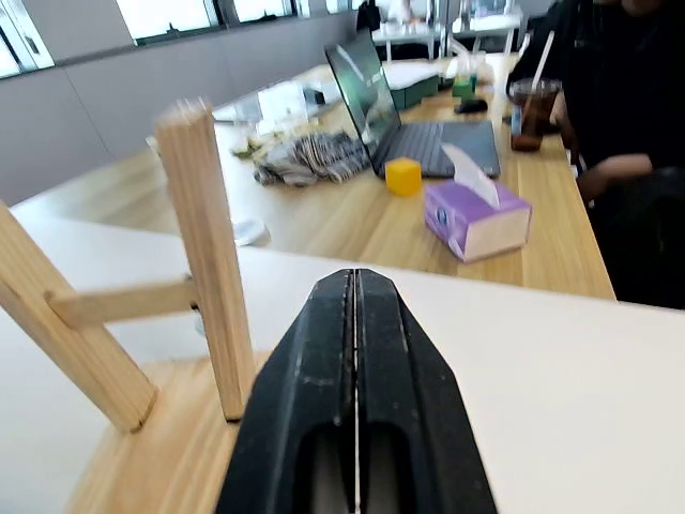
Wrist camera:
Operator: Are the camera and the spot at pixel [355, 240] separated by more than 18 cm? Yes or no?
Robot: yes
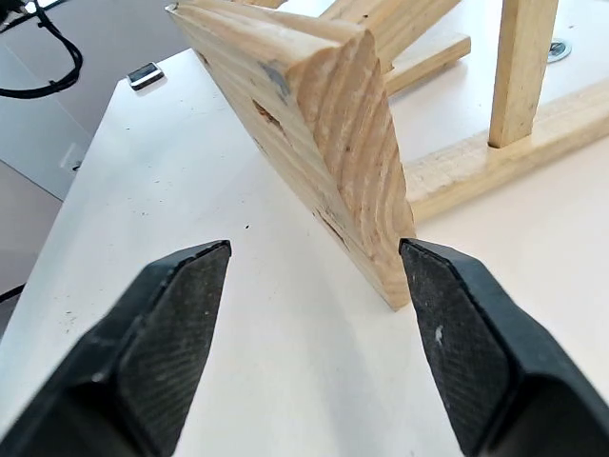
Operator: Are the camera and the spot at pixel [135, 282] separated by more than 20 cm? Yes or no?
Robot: no
